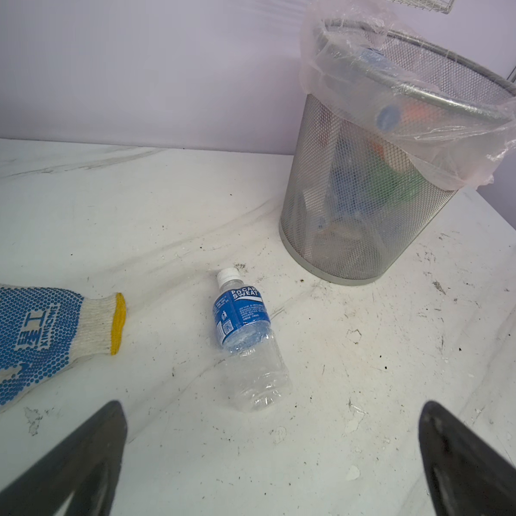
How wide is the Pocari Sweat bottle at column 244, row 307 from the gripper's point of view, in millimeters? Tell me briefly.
The Pocari Sweat bottle at column 244, row 307: about 61 millimetres.
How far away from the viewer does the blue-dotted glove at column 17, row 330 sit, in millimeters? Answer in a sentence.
That's 322 millimetres.
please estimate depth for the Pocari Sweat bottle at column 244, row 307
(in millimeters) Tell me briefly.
Depth: 334 millimetres.
